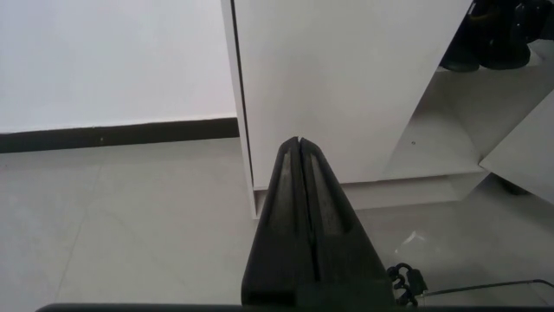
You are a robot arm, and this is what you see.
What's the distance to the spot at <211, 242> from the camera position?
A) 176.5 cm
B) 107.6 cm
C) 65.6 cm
C)

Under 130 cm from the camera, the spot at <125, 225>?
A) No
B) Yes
B)

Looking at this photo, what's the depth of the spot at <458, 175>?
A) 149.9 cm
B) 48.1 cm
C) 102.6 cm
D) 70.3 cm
D)

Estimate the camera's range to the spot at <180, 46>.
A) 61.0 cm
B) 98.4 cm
A)

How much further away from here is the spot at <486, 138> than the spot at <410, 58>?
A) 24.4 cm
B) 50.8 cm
A)

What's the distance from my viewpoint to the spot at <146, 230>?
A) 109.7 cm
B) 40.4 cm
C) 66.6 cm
C)

